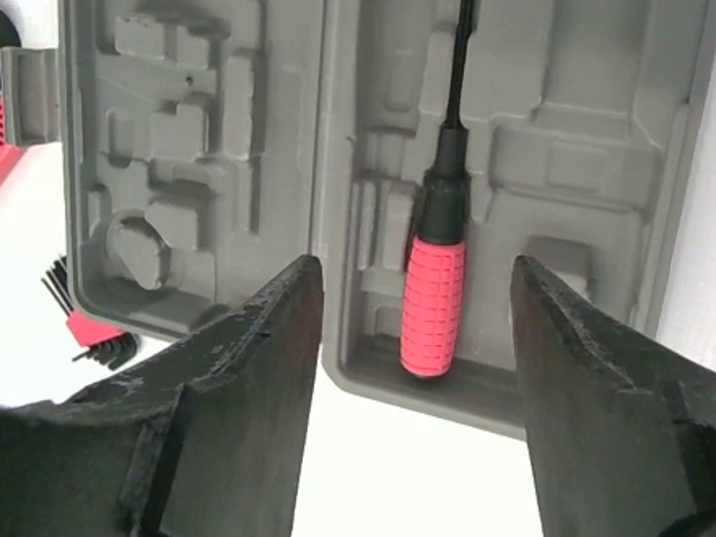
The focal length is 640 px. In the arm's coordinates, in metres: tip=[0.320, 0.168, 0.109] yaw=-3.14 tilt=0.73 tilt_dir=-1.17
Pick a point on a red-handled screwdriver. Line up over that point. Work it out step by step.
Red-handled screwdriver: at (438, 270)
Spot straight below the gripper: (497, 189)
Error right in the picture ≈ -0.018 m
Error up in the picture ≈ -0.028 m
Picture right, in the arm's axes = (cos(yaw), sin(yaw)) = (cos(-3.14), sin(-3.14)) = (-1.000, -0.002)
Picture up, in the arm's axes = (-sin(yaw), cos(yaw)) = (0.002, -1.000)
Move = error right * picture right + error up * picture up = -0.018 * (-1.000, -0.002) + (-0.028) * (0.002, -1.000) = (0.018, 0.028) m
Goal = tip + move = (0.320, 0.168) + (0.018, 0.028) = (0.338, 0.196) m
Distance to move = sqrt(0.018^2 + 0.028^2) = 0.033 m
Lined up already (within 0.02 m)? 0.033 >= 0.02, so no
